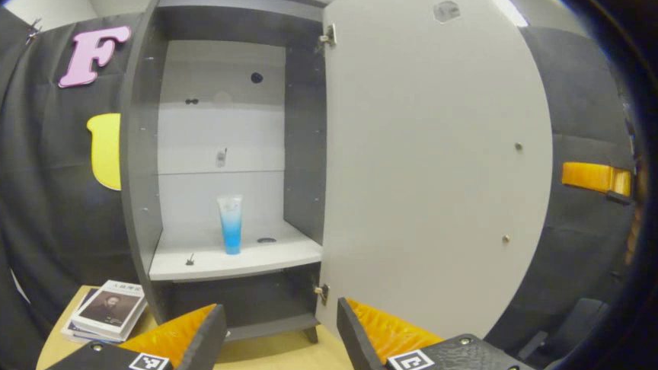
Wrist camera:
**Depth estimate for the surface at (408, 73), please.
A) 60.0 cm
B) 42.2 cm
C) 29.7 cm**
C

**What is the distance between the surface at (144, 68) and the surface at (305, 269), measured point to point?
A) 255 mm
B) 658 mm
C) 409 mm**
B

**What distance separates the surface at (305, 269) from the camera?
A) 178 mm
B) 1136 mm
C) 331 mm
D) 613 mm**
D

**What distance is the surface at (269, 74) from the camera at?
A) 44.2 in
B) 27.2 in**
B

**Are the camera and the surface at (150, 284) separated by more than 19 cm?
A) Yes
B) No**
A

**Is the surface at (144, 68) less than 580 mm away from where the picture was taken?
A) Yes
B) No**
A

